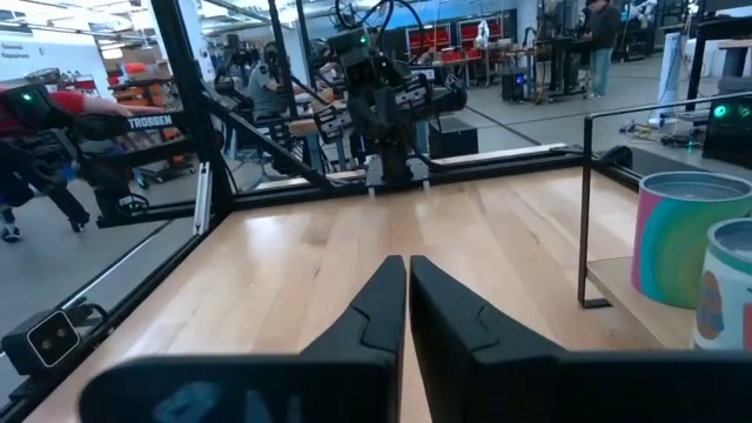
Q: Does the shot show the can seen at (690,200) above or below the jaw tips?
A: above
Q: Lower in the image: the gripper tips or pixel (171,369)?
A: pixel (171,369)
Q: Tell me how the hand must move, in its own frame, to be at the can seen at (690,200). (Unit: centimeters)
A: 19.7 to the right; 2.6 down; 14.0 forward
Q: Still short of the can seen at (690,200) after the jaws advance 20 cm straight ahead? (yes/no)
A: no
